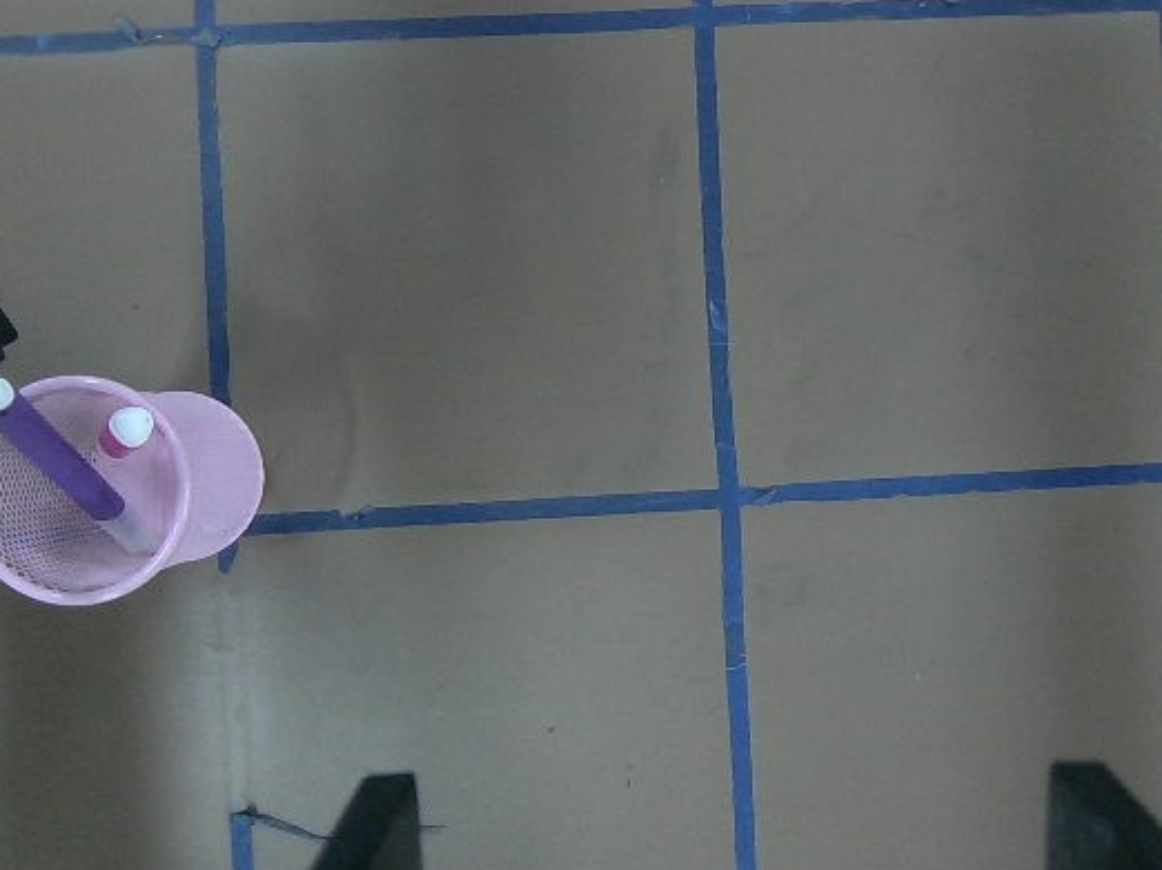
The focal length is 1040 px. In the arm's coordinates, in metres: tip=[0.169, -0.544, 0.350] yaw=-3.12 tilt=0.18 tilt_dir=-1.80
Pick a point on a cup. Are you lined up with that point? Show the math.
Cup: at (67, 530)
Where the gripper would land: (647, 577)
Offset right in the image ≈ -0.248 m
Offset up in the image ≈ 0.030 m
Image right, in the arm's axes = (cos(yaw), sin(yaw)) = (cos(-3.12), sin(-3.12)) = (-1.000, -0.022)
Image up, in the arm's axes = (-sin(yaw), cos(yaw)) = (0.022, -1.000)
Move = offset right × image right + offset up × image up = -0.248 × (-1.000, -0.022) + 0.030 × (0.022, -1.000) = (0.249, -0.025) m
New position = tip + move = (0.169, -0.544) + (0.249, -0.025) = (0.418, -0.569) m
Length of the move = √(0.249² + (-0.025)²) = 0.250 m
Lined up (within 0.02 m)? 0.250 ≥ 0.02, so no
